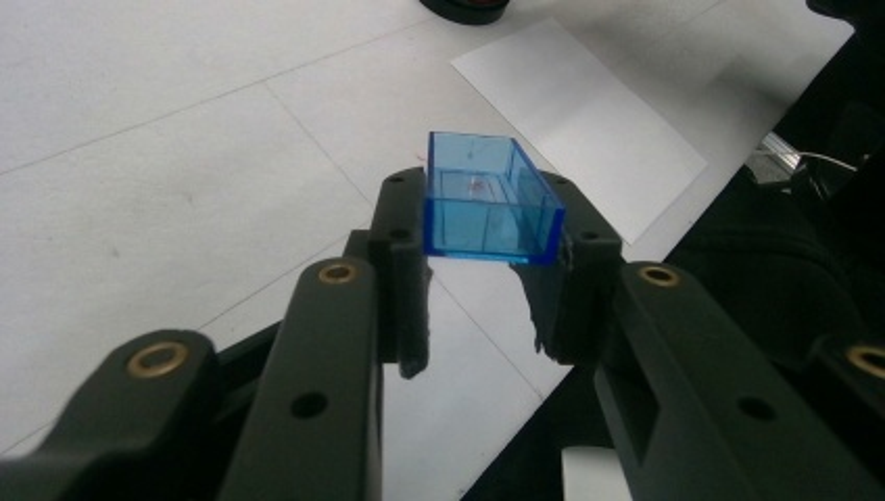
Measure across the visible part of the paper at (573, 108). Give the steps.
Actual size ≈ 14.8 cm
Edges: (503, 38), (669, 203)
Apparent size = √((669 - 503)² + (203 - 38)²) = 234 px
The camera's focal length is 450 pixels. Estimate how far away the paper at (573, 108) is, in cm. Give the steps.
Depth = focal length × actual size / apparent size = 450 × 14.8 / 234 = 28.5 cm
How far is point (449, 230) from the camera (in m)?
0.093
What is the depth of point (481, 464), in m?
0.171
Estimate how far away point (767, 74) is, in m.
0.376
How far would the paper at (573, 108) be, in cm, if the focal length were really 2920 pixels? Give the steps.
Depth = focal length × actual size / apparent size = 2920 × 14.8 / 234 = 184.7 cm
